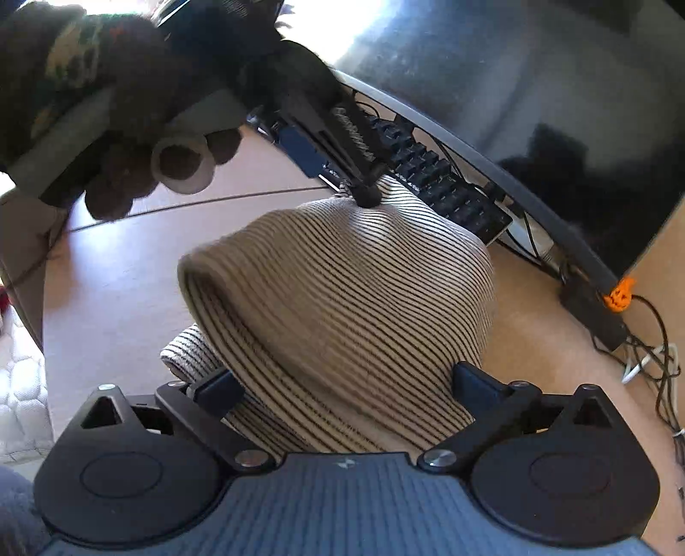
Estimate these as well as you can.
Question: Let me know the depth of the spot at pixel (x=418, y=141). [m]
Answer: about 0.398 m

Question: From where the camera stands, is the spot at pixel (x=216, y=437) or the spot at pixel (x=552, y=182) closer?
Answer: the spot at pixel (x=216, y=437)

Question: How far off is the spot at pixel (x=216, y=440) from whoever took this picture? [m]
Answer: about 0.061 m

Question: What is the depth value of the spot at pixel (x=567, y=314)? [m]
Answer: about 0.334 m

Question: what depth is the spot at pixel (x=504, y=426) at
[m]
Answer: about 0.067 m

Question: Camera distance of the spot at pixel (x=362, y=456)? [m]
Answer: about 0.058 m

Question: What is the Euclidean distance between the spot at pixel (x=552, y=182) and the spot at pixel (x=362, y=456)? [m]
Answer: about 0.278 m

